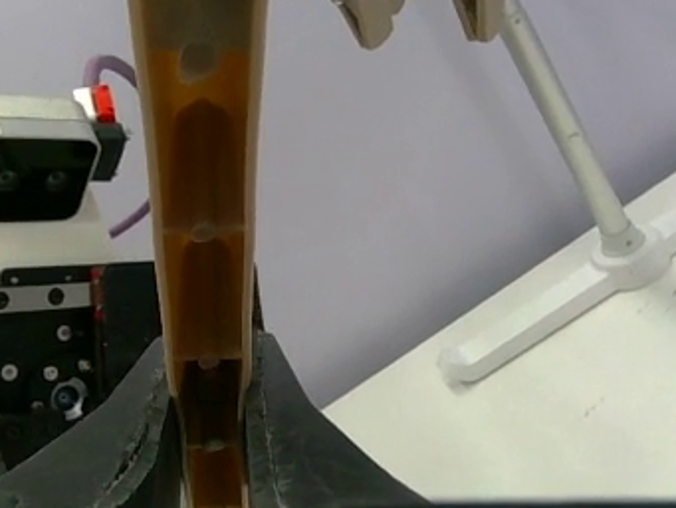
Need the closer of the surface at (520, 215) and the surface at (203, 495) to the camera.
The surface at (203, 495).
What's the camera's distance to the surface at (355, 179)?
757 millimeters.
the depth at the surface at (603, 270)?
687 millimeters.
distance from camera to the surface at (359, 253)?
781 millimeters.
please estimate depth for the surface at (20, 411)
266 millimeters.
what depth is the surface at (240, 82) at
86 millimeters.
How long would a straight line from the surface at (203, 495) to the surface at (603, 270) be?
610 millimeters.
